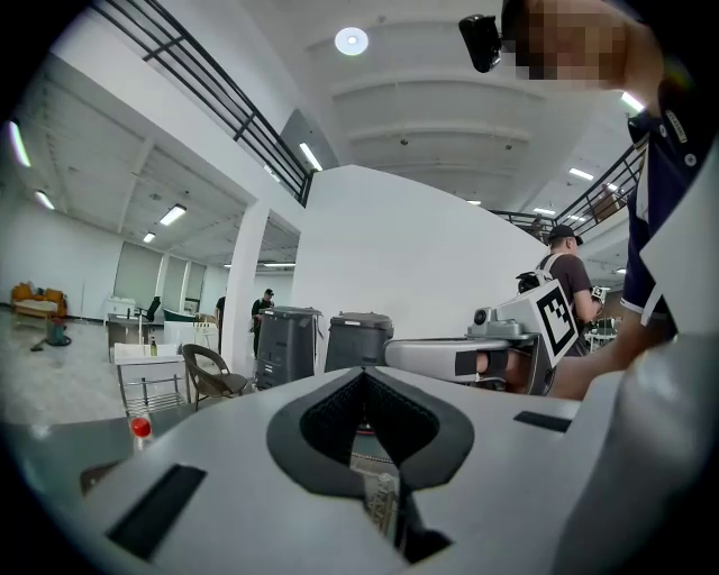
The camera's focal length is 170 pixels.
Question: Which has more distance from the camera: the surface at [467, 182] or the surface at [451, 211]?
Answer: The surface at [467, 182]

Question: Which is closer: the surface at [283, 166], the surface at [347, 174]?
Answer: The surface at [283, 166]

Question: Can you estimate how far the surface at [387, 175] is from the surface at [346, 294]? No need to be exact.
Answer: 2.0 m

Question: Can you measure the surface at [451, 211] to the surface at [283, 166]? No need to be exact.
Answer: 2.6 m

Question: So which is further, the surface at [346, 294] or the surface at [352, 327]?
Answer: The surface at [346, 294]

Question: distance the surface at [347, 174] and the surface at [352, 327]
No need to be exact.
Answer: 2.6 m

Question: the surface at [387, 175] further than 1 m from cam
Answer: Yes

